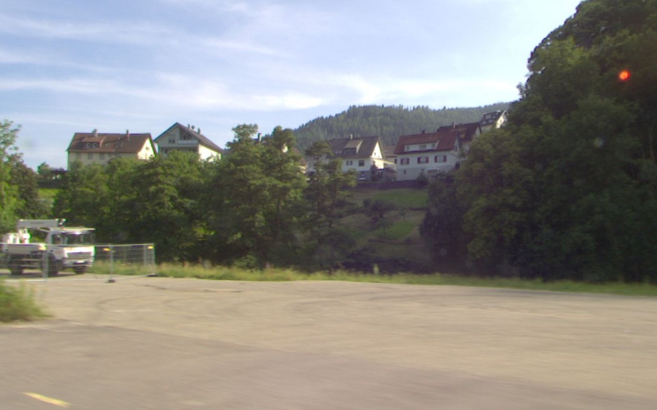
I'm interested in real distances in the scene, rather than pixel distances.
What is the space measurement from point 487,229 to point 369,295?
4857 centimetres

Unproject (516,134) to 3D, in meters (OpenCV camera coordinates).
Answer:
(25.87, -9.38, 76.98)

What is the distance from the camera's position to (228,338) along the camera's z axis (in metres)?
10.6

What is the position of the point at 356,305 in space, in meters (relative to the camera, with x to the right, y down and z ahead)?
(1.01, 3.35, 19.75)

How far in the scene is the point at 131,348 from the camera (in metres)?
9.20

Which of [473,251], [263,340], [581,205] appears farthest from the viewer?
[473,251]

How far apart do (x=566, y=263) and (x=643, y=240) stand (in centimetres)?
1166

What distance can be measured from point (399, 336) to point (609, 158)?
57.1 m

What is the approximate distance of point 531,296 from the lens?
2209 centimetres

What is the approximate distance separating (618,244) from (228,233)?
4974cm

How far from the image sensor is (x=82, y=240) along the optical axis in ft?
131

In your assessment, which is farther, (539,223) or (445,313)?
(539,223)

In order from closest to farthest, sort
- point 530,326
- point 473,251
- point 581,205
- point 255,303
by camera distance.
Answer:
point 530,326
point 255,303
point 581,205
point 473,251

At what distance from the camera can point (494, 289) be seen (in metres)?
25.6

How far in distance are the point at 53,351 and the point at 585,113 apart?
6514cm

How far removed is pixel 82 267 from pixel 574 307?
33083 mm

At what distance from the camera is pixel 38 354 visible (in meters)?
8.50

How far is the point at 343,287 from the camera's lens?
90.8 ft

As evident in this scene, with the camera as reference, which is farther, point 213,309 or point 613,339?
point 213,309

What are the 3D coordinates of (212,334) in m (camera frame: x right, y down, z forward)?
(-2.20, 2.41, 11.22)

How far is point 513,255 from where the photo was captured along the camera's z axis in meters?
66.7

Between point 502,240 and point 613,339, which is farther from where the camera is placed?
point 502,240

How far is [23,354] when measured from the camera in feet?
28.3
